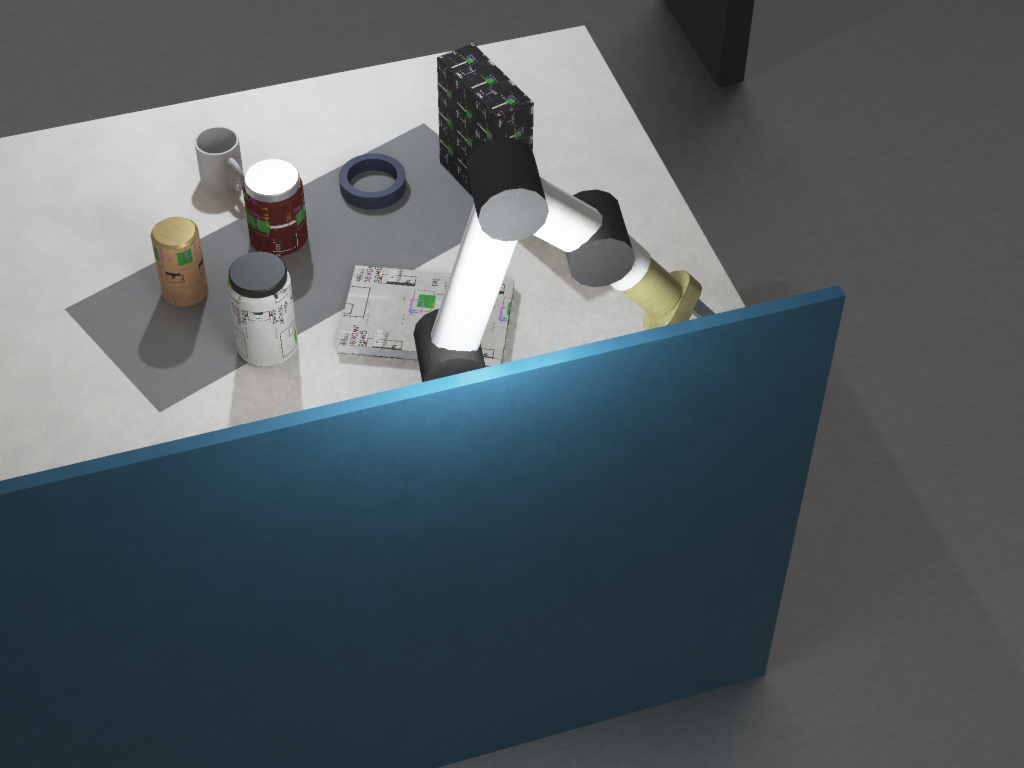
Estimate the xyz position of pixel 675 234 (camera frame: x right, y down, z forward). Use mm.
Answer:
(244, -223, 2630)

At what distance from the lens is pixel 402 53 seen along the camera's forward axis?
3.938 metres

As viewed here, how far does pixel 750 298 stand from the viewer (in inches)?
135.34

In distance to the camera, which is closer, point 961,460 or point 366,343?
point 366,343

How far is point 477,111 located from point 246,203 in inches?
14.06

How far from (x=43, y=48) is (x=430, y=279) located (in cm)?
178.6

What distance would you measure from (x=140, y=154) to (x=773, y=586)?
3.867ft

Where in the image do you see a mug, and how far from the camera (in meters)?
(219, 160), 2.631 meters

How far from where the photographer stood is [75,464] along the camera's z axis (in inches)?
79.54

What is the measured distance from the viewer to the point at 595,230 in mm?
2109

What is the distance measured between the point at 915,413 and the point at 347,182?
3.943 feet

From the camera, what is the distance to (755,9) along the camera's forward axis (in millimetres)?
4057

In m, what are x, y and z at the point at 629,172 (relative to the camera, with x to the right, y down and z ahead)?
(0.181, -0.326, 2.722)

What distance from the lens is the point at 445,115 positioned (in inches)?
103.92

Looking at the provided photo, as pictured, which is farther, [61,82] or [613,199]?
[61,82]

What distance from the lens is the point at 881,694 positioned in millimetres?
2845

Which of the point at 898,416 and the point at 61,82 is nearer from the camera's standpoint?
the point at 898,416

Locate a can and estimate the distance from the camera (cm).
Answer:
(179, 261), 244.9 cm

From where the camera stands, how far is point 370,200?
264.7 centimetres
